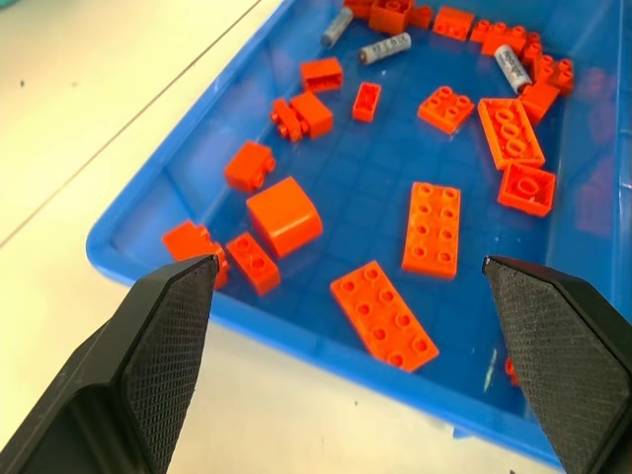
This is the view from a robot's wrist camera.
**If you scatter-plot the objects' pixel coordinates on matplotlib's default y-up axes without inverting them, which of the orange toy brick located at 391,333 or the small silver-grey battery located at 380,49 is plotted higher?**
the orange toy brick

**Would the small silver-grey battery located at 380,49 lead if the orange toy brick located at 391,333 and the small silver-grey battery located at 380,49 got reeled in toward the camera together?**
no

